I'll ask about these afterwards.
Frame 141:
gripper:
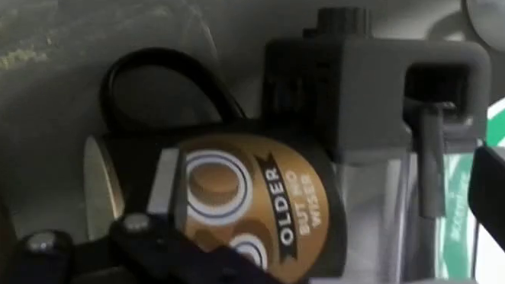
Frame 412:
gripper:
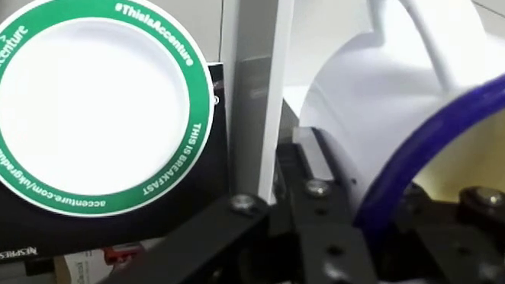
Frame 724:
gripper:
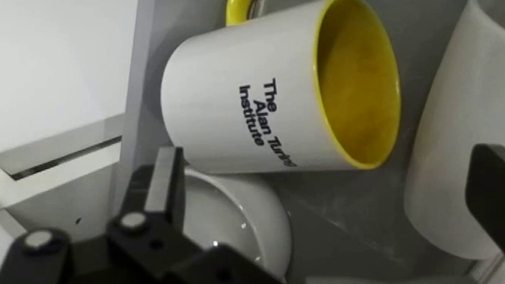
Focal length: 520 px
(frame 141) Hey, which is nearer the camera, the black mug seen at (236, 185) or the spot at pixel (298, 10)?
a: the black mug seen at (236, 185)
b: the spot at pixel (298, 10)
a: the black mug seen at (236, 185)

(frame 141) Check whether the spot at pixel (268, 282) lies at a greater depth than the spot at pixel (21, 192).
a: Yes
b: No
b: No

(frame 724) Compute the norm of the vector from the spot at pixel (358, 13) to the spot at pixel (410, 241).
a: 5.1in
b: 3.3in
a: 5.1in

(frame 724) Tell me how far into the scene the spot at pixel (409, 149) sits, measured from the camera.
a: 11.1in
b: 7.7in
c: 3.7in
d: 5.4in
a: 11.1in

